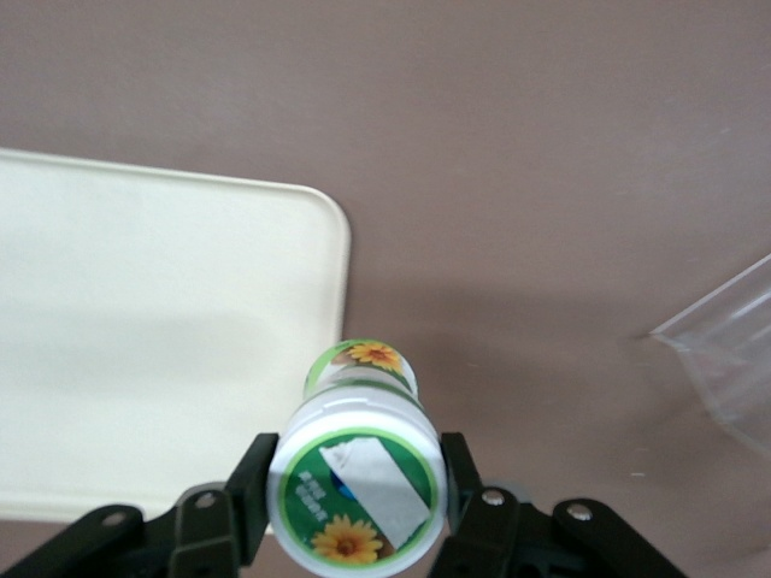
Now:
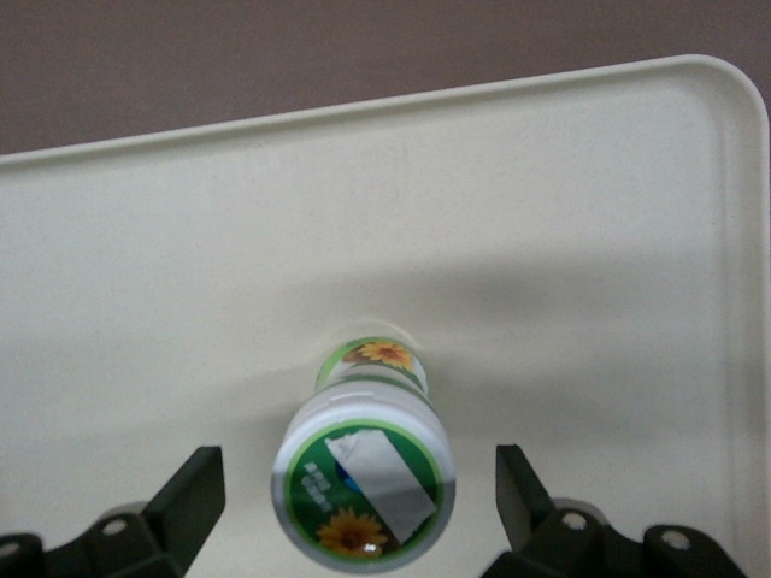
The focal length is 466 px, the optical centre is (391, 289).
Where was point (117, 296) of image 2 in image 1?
out of view
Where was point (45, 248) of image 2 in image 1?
out of view
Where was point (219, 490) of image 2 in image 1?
on the gripper
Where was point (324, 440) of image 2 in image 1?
moved
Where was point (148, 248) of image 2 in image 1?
out of view
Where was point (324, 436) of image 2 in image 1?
moved
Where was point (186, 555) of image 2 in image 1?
on the gripper
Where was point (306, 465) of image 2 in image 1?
moved
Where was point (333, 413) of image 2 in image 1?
moved
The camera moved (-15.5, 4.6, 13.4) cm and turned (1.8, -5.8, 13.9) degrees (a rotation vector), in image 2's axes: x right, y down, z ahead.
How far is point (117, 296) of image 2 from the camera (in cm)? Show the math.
Match in image 1: out of view, so can't triangulate
Depth by eye: about 21.0 cm
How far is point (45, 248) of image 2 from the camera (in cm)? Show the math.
Match in image 1: out of view, so can't triangulate
Depth by eye: about 20.7 cm
